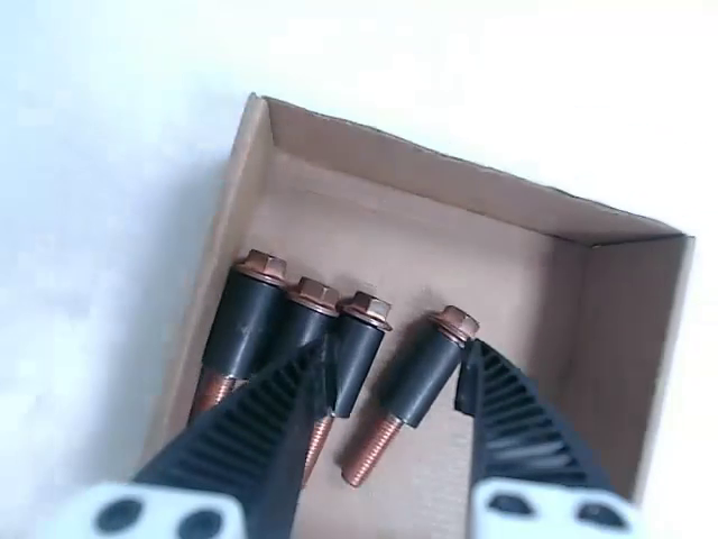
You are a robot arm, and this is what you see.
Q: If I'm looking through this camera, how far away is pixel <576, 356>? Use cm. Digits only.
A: 20
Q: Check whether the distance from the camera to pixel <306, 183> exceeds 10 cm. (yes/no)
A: yes
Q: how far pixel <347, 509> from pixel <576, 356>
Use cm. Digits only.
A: 11
